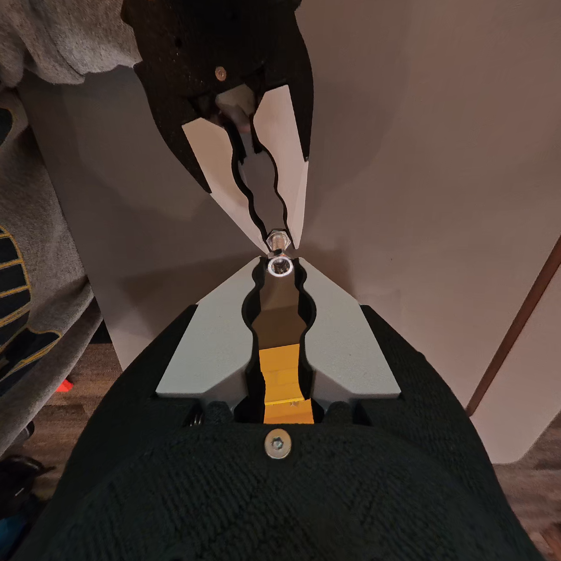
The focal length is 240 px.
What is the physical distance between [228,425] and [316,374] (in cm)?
2.8

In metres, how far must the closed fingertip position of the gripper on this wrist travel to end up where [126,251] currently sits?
0.226

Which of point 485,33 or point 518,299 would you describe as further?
point 518,299

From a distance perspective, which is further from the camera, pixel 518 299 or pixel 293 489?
pixel 518 299

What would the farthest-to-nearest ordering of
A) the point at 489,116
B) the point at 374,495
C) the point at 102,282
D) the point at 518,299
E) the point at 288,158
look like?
the point at 518,299, the point at 102,282, the point at 489,116, the point at 288,158, the point at 374,495

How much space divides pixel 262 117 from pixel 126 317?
0.310 m

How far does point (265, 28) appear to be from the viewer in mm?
116

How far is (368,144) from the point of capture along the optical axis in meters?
0.239

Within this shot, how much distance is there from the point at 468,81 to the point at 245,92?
219mm

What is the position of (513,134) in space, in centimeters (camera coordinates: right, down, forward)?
(23.4, -14.7, 23.7)

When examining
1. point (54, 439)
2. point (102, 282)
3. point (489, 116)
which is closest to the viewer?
point (489, 116)

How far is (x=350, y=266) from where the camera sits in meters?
0.298

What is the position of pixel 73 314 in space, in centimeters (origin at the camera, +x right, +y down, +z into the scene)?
(-23.4, 3.9, 26.6)

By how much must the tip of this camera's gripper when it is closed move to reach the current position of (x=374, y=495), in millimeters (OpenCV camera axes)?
(17, 53, -110)

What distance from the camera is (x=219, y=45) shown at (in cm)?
11.9

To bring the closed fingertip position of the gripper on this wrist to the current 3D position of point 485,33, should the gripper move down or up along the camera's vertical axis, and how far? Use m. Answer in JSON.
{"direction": "up", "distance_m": 0.200}

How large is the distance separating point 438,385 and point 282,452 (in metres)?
0.046

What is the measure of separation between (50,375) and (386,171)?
0.438 m

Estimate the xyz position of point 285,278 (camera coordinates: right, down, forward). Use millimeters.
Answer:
(7, -2, 303)

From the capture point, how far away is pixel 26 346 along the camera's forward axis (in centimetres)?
22.6

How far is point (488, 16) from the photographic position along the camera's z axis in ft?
0.652

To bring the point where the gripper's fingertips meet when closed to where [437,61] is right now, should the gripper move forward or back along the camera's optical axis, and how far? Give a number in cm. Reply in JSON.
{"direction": "forward", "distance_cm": 5.8}

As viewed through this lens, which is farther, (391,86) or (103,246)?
(103,246)

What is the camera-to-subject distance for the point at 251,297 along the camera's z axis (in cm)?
10.1

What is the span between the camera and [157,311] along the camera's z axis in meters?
0.320

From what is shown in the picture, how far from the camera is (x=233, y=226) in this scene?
0.273 m

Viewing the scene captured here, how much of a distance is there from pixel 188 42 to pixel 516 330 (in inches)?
19.49
